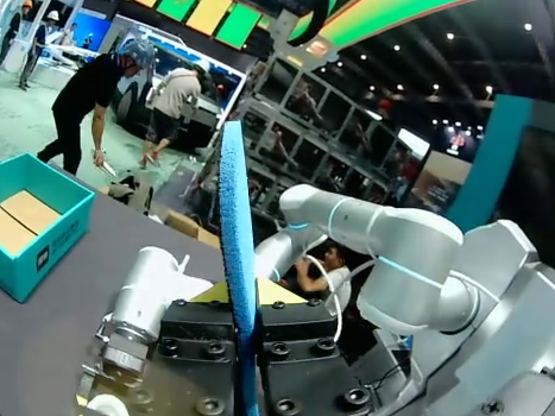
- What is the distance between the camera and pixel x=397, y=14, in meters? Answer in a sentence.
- From where the picture was taken, pixel x=397, y=14 is about 3.275 m away.
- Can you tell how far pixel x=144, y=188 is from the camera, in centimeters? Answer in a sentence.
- The distance from the camera to pixel x=144, y=188 is 150.3 cm.
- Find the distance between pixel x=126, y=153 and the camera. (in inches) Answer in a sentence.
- Pixel x=126, y=153 lies at roughly 121.7 in from the camera.
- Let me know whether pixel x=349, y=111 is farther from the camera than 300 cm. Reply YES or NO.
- NO
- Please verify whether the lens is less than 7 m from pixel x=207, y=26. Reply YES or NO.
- YES
